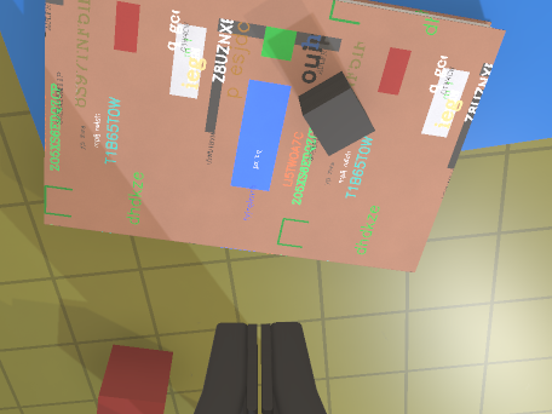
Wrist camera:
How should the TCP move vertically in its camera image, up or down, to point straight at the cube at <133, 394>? Down.
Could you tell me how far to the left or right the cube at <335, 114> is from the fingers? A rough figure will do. Right by 4 cm.
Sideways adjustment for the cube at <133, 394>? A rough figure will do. Left by 8 cm.
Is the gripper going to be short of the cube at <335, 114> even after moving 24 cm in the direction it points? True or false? False.
